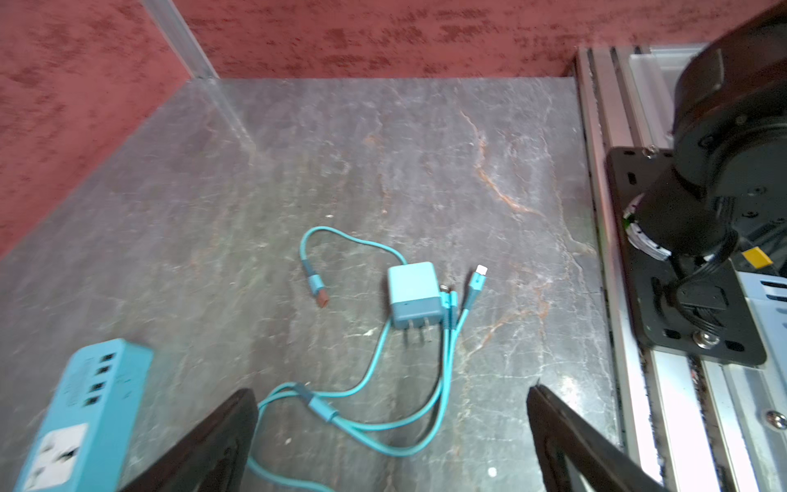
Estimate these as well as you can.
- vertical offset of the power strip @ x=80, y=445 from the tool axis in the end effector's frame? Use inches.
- 5.0 inches down
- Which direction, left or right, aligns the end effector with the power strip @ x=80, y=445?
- left
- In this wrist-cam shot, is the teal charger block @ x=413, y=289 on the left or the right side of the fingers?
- right
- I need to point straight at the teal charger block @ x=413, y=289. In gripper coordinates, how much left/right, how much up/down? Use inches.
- 0.8 inches right, 1.9 inches down
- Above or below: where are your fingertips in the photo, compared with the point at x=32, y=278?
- below
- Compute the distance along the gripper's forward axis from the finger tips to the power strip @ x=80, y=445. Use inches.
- 2.2 inches
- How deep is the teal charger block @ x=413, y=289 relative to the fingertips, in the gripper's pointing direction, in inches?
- 5.0 inches
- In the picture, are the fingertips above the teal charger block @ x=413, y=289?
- no
